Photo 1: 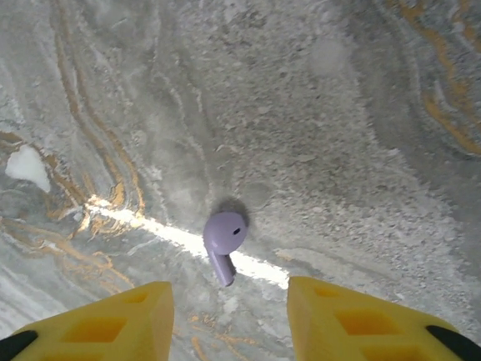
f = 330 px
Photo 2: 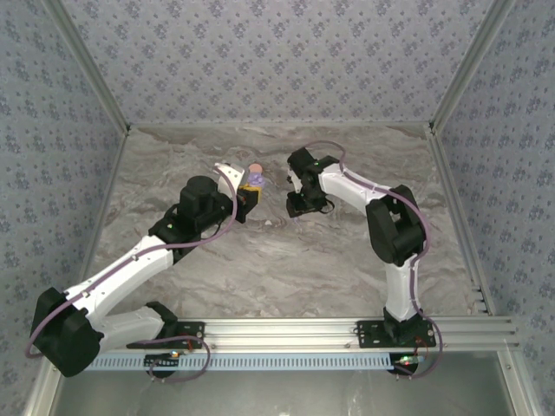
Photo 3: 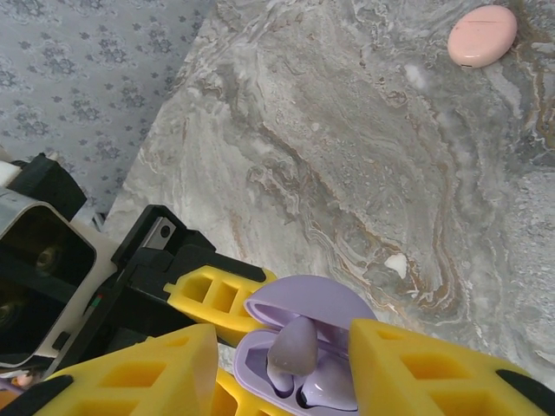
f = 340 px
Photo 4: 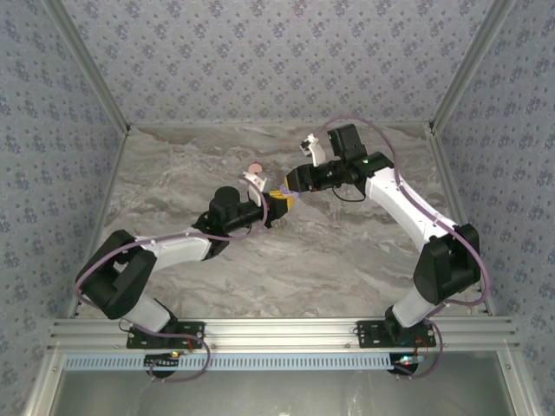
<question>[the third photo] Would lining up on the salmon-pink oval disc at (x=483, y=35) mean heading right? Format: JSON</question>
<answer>{"estimate": true}</answer>
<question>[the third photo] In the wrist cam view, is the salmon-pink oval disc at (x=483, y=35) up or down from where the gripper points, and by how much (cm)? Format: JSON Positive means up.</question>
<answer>{"up_cm": 8.3}</answer>
